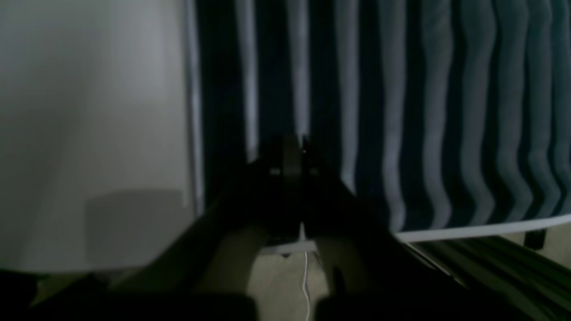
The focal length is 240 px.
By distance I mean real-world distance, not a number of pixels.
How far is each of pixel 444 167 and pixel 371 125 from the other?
0.058 meters

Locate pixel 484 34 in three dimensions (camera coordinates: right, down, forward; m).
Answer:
(0.114, -0.075, 0.140)

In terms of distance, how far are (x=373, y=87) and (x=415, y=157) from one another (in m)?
0.050

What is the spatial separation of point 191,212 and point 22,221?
80 millimetres

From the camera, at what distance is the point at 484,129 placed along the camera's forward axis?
15.2cm

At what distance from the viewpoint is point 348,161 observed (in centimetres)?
13.9

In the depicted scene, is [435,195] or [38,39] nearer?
[38,39]

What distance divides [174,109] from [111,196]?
0.176ft

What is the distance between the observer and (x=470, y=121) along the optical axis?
150 mm

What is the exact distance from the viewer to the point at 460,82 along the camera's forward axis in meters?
0.144

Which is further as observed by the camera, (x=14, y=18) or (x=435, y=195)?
(x=435, y=195)

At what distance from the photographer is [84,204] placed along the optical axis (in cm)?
11.9

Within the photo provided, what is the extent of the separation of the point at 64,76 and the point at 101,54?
0.020 metres

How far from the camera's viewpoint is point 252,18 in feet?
0.393

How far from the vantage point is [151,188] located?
122 millimetres

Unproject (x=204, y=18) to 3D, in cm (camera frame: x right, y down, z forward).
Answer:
(-4.1, -7.0, 11.6)

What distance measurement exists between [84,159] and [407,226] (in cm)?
18.0

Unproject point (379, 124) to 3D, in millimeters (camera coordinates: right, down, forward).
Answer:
(51, -22, 139)

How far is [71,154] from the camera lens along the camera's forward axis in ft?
0.379

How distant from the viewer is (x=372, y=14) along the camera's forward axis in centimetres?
12.8
